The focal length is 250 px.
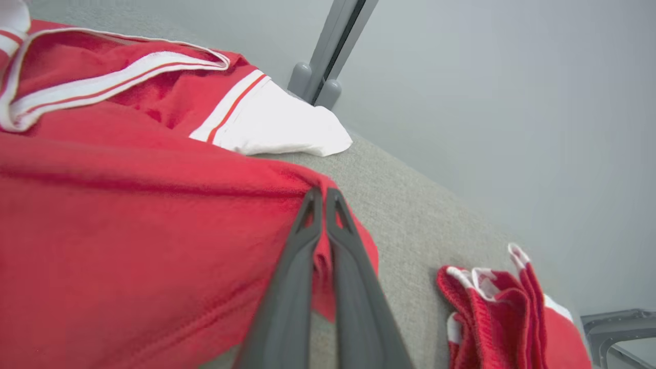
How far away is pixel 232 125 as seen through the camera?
191 millimetres

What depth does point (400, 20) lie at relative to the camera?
0.393m

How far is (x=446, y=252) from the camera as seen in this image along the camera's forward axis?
8.73 inches

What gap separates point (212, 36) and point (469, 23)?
480 millimetres

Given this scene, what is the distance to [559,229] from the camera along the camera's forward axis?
1.830 ft

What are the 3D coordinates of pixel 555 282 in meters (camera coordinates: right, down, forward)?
(0.277, 0.123, 0.291)

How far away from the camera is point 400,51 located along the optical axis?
0.426 m

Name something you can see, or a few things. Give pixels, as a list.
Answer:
- red garment (128,231)

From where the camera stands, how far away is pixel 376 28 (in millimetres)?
414

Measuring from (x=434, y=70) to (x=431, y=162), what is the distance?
20.5 cm

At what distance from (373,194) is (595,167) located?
0.502 metres

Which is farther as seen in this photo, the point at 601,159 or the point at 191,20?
the point at 191,20

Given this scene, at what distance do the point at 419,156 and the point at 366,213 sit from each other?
40.2 cm

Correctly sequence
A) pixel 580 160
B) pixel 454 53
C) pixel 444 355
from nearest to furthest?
1. pixel 444 355
2. pixel 454 53
3. pixel 580 160

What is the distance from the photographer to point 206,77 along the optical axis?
21.2 centimetres

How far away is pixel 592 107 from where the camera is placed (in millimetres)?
379

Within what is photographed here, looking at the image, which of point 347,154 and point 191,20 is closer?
point 347,154

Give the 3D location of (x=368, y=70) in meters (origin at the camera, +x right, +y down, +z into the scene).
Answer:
(0.078, -0.207, 0.467)
